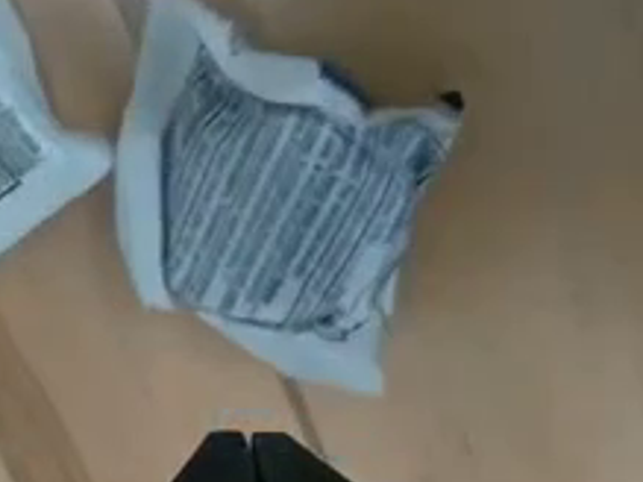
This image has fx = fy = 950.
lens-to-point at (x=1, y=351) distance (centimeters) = 13
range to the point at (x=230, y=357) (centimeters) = 13
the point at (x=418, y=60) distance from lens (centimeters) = 12
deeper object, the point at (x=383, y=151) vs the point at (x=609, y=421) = point at (x=609, y=421)
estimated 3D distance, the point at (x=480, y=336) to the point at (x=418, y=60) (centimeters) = 4
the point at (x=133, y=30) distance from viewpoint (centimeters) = 12
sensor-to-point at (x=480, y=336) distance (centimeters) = 13
